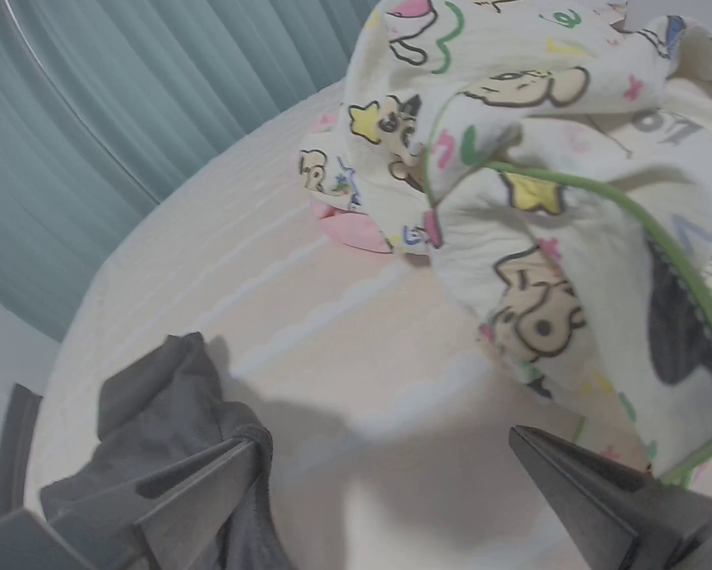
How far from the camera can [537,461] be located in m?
0.061

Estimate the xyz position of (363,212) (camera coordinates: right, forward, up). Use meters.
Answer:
(0.005, 0.179, 0.050)

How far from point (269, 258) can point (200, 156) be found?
1.293m

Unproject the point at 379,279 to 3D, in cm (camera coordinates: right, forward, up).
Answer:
(1.5, 16.7, 0.4)

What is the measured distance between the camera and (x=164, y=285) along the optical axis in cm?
33.5

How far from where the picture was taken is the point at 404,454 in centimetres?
10.0

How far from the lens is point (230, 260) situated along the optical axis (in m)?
0.273

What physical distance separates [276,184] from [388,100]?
285 mm

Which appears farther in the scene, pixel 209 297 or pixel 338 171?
pixel 209 297

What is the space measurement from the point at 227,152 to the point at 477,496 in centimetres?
108.4

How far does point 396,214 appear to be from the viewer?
132 millimetres

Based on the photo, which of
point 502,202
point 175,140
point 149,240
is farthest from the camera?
point 175,140

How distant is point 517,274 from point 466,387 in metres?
0.060

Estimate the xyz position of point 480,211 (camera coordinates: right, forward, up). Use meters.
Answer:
(0.035, 0.070, 0.022)

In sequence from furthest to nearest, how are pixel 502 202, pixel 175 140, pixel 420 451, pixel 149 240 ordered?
1. pixel 175 140
2. pixel 149 240
3. pixel 420 451
4. pixel 502 202

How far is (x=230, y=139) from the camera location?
3.764 feet

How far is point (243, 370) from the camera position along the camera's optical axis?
0.170 metres

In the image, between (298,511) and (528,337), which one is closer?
(528,337)

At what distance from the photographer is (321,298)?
178mm

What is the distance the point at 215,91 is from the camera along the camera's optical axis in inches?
38.84

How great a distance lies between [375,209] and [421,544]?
0.515 ft

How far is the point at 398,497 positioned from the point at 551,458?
0.065 meters
